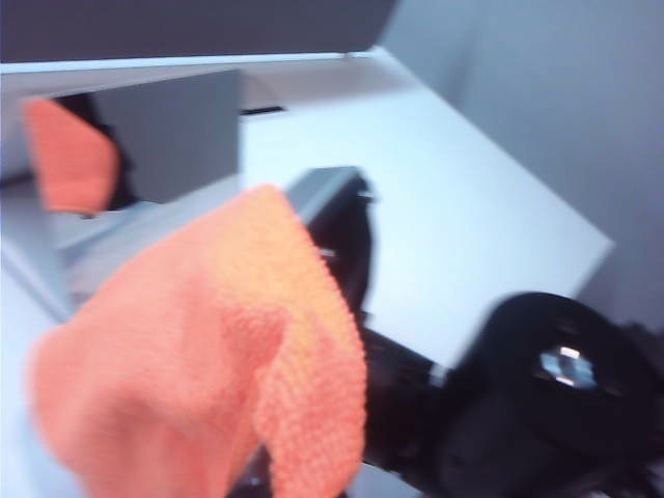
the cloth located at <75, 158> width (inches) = 2.3
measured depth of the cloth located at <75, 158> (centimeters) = 33.8
